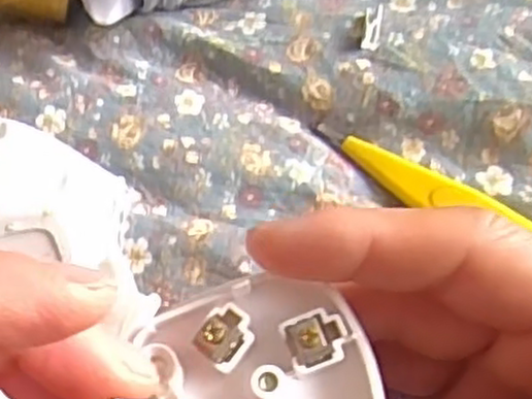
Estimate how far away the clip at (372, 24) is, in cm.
28.8
